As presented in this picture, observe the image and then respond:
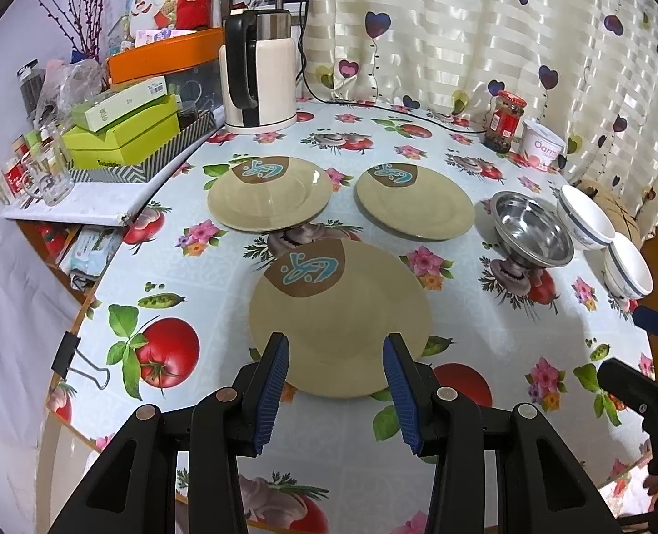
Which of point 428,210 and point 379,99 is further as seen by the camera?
point 379,99

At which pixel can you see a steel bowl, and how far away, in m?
[532,229], 0.302 m

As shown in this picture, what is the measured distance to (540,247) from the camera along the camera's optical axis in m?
0.295

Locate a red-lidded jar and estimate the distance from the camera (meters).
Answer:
(505, 122), 0.430 meters

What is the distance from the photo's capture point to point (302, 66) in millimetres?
516

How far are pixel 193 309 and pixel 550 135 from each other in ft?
2.406

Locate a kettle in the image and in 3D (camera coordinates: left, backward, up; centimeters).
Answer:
[259, 70], at (11.5, -36.8, 32.4)

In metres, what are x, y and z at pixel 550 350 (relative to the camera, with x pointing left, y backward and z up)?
(-0.224, -0.209, -0.084)

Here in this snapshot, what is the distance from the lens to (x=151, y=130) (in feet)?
1.205

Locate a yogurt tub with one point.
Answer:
[542,150]

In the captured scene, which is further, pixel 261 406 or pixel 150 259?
pixel 150 259

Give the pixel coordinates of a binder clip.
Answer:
[70,361]

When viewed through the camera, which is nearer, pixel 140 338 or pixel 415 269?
pixel 140 338

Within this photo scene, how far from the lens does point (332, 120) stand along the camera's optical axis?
509mm

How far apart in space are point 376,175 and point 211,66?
1.675 feet

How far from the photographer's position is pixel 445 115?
0.582 meters

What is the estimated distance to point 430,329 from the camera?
227 mm

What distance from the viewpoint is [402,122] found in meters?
0.528

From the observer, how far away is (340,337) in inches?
8.56

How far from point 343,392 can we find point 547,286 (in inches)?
10.67

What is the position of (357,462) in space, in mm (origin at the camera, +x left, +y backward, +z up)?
(-19, -159, -135)

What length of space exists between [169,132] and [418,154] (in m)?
0.447
